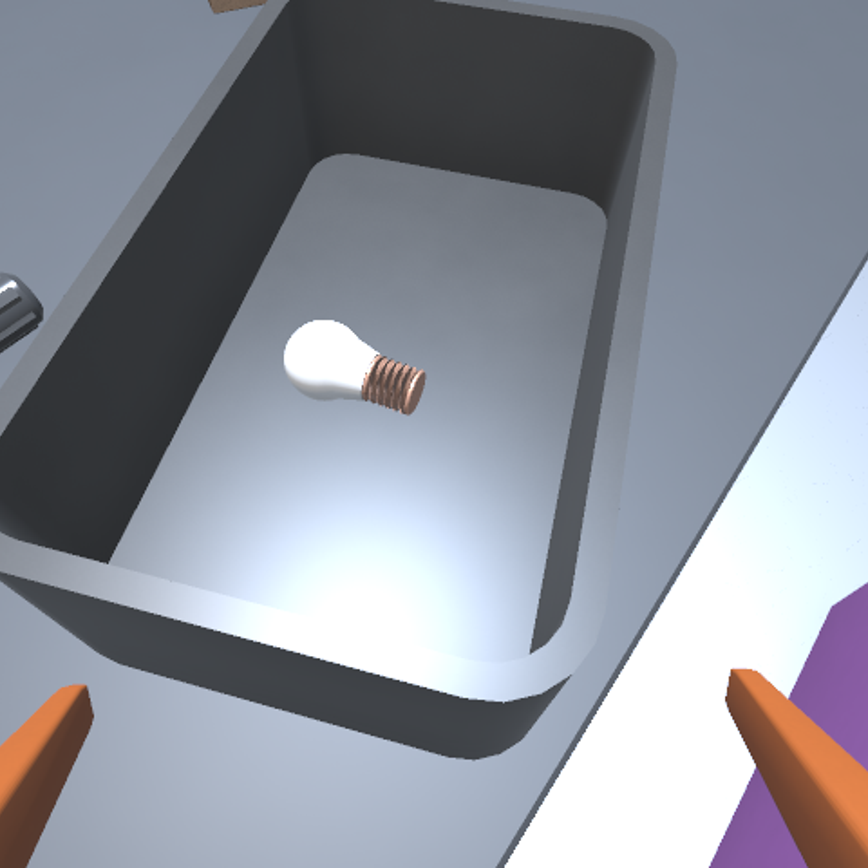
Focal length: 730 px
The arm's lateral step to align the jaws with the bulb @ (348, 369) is 0.8 inches to the left.
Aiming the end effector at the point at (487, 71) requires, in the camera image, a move up.
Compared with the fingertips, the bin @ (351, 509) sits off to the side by 0.7 inches to the left.
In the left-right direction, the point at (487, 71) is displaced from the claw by 1.3 inches to the right.
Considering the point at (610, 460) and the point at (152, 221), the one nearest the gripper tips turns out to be the point at (610, 460).
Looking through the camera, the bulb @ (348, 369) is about 9.6 inches away.
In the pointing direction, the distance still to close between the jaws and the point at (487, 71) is 8.9 inches.
